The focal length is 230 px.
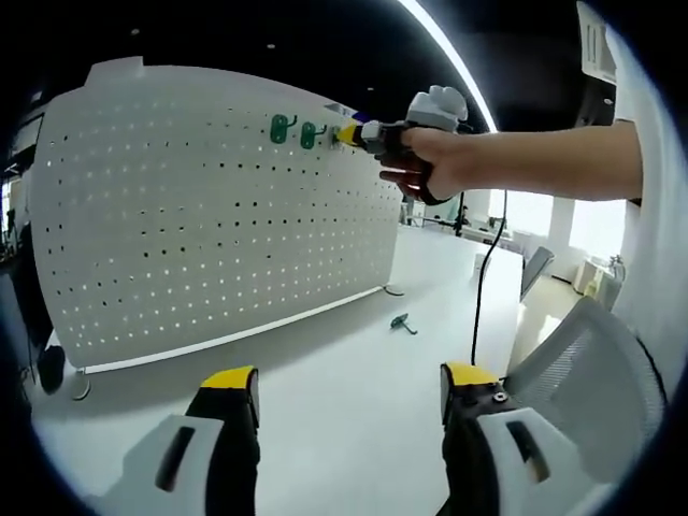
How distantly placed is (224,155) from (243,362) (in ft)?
0.907

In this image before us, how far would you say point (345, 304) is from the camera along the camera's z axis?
48.4 centimetres

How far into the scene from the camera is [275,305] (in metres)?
0.361

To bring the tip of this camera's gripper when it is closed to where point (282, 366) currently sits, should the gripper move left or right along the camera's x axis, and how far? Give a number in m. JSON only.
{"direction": "left", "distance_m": 0.088}

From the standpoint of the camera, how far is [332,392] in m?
0.249

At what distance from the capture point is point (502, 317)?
18.42 inches

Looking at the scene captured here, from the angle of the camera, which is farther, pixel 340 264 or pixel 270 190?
pixel 340 264

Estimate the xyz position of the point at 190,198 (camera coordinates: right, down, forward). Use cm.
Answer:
(-18.9, -7.8, 21.9)

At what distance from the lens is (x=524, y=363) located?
25.5 centimetres

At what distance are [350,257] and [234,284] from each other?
241 millimetres

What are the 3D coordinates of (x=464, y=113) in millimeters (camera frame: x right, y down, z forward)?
(153, -194, 220)

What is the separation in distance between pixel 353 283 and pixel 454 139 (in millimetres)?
362

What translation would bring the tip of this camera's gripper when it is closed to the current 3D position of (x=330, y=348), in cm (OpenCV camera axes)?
(-2.4, 8.3, 21.1)

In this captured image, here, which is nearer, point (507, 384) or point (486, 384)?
point (486, 384)

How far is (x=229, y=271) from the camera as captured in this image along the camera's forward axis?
0.936ft

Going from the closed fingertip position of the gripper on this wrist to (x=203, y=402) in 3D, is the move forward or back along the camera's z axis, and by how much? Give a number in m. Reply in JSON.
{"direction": "back", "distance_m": 0.061}

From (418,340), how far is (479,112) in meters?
4.455

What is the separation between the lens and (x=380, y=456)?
16.4 centimetres

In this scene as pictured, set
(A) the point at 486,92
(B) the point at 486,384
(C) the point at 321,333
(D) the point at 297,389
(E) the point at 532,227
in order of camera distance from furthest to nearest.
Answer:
1. (E) the point at 532,227
2. (A) the point at 486,92
3. (C) the point at 321,333
4. (D) the point at 297,389
5. (B) the point at 486,384

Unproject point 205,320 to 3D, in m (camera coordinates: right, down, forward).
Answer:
(-0.203, 0.083, 0.273)

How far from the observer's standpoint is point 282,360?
0.960ft

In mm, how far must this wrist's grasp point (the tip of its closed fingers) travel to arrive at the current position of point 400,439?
162

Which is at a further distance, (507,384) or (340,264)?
(340,264)

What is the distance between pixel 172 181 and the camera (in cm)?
19.5

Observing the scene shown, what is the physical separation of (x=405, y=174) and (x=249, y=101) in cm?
24.2

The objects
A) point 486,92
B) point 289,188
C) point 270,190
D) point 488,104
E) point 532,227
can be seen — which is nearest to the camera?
point 270,190

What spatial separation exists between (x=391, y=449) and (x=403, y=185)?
1.103ft
